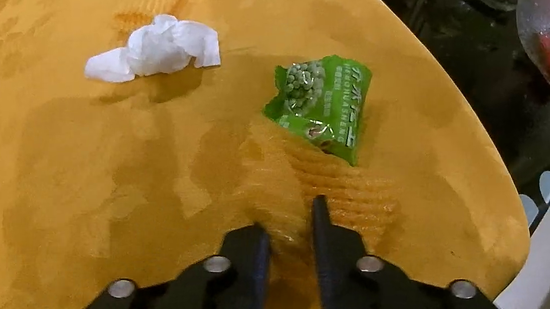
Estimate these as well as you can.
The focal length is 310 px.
- At which pixel can you see the yellow tablecloth, and how far away, in metres?
= (39, 174), 0.120 m
- Point to a green snack wrapper.
= (325, 104)
- Can the camera see the crumpled white tissue right now? Reply YES or NO.
= YES.
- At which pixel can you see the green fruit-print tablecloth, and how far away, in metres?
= Not in the image.
